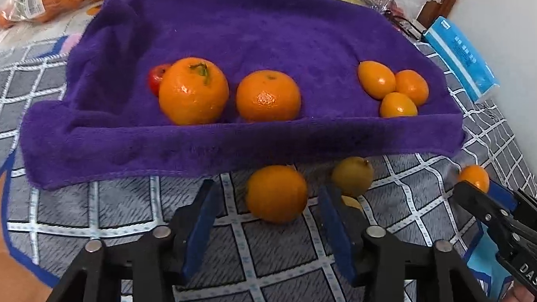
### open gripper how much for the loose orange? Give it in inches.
1.3 inches

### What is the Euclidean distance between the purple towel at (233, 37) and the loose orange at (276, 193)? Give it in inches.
6.5 inches

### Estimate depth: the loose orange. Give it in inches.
4.6 inches

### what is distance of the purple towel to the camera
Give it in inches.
8.8 inches

